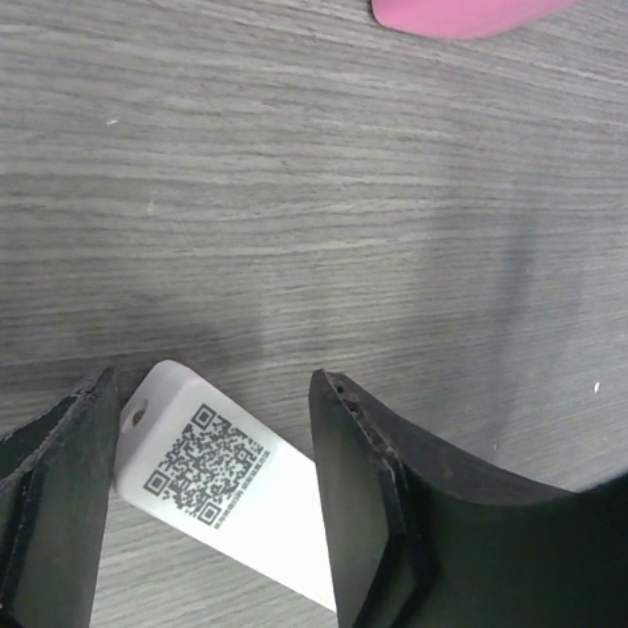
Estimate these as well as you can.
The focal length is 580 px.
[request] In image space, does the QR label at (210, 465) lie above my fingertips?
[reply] no
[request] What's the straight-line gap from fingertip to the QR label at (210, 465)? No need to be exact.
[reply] ~0.02 meters
